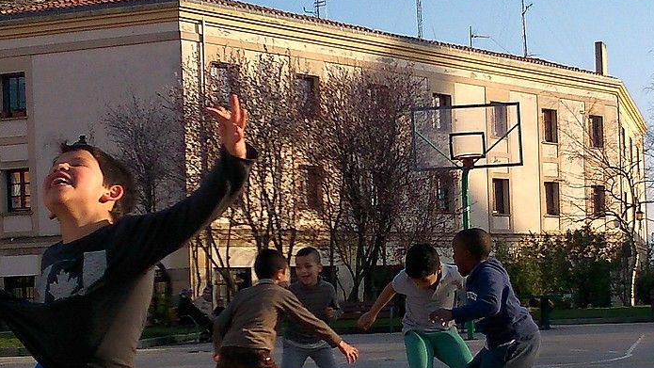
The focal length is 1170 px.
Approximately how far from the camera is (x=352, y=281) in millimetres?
50060

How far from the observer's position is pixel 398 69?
158 ft

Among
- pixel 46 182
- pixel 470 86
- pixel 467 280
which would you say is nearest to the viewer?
pixel 46 182

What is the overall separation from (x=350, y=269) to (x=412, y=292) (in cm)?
3412

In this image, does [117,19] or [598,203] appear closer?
[117,19]

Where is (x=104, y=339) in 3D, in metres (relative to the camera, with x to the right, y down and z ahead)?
(-0.78, 0.55, 4.19)

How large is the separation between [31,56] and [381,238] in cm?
1592

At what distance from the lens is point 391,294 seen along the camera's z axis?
9.48m

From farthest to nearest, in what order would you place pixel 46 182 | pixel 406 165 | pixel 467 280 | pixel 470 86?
pixel 470 86 > pixel 406 165 > pixel 467 280 > pixel 46 182

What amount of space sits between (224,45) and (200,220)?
42675 mm

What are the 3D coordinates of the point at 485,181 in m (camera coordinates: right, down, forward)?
(7.41, -0.14, 54.65)

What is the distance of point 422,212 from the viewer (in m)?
43.2

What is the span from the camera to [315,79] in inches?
1843

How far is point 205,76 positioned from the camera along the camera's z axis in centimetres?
4339

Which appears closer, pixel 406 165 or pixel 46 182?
pixel 46 182

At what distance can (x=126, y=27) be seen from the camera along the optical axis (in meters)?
45.9

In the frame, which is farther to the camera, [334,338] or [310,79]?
[310,79]

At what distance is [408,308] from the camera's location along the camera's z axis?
9394 millimetres

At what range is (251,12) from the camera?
47.1m

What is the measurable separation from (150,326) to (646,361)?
26.4m

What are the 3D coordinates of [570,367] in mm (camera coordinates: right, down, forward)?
(3810, 2865, 18008)

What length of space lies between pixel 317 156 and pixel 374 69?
6.95 metres

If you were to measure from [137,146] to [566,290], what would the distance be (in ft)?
57.2
